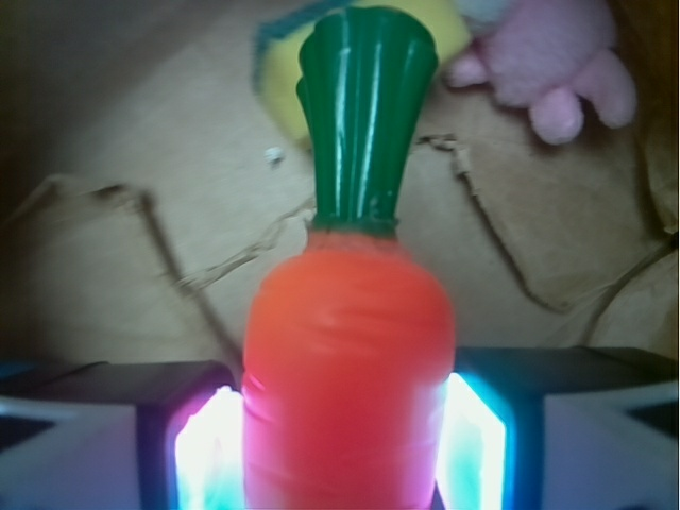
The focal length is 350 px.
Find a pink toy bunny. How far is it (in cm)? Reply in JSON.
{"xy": [544, 55], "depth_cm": 9.8}
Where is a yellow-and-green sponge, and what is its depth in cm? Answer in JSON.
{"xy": [279, 39], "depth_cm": 8.2}
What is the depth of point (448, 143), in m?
0.124
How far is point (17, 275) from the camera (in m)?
0.124
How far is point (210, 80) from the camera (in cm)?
12.4
